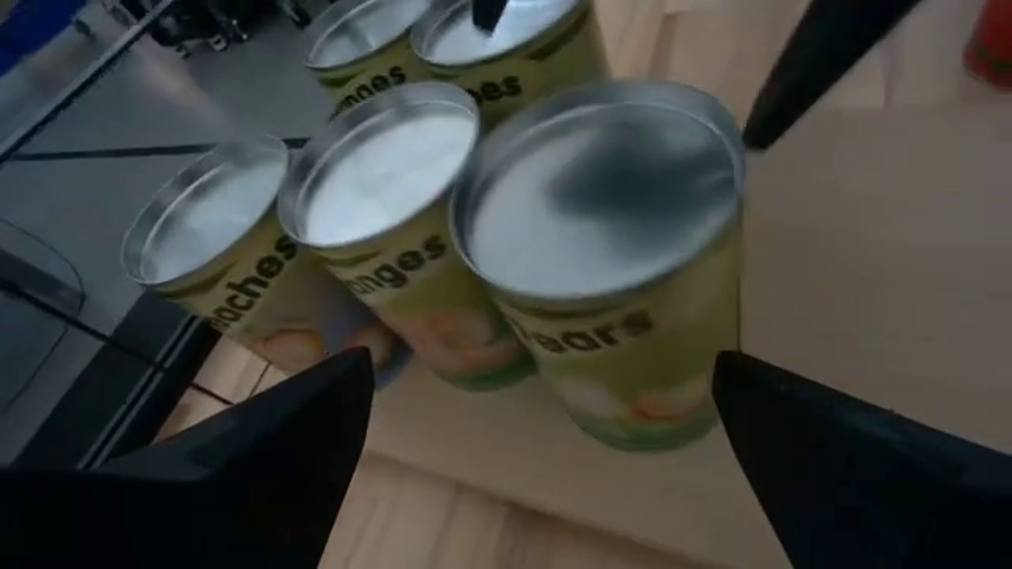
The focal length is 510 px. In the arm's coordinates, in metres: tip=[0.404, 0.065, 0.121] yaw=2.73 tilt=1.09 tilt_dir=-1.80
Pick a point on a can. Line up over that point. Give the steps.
Can: at (601, 271)
Where the gripper would land: (626, 502)
Offset right in the picture ~ 0.015 m, after correcting for the viewing angle (in raw pixels, the point is left of the landing spot)
Offset up in the picture ~ 0.016 m
Picture right, in the arm's axes = (cos(yaw), sin(yaw)) = (cos(2.73), sin(2.73)) = (-0.916, 0.400)
Picture up, in the arm's axes = (-sin(yaw), cos(yaw)) = (-0.400, -0.916)
Move = offset right * picture right + offset up * picture up = 0.015 * (-0.916, 0.400) + 0.016 * (-0.400, -0.916) = (-0.020, -0.009) m
New position = tip + move = (0.404, 0.065) + (-0.020, -0.009) = (0.384, 0.056) m
Length of the move = sqrt((-0.020)**2 + (-0.009)**2) = 0.022 m
Already lined up (within 0.02 m)? 0.022 >= 0.02, so no
